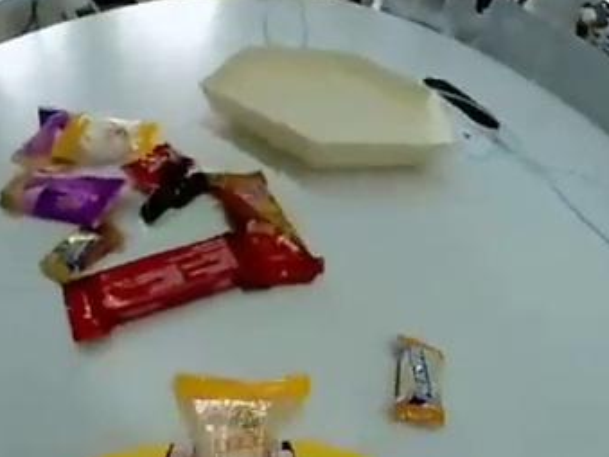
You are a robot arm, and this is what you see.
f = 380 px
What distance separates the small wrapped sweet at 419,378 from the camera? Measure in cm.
16 cm
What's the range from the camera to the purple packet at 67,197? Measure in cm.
18 cm
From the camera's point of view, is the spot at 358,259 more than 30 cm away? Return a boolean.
False
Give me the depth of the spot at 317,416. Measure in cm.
14 cm
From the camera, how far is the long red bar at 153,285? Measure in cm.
16 cm
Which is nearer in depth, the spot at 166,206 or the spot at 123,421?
The spot at 123,421
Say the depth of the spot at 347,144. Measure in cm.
24 cm
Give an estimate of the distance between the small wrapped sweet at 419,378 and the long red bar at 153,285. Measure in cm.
13 cm
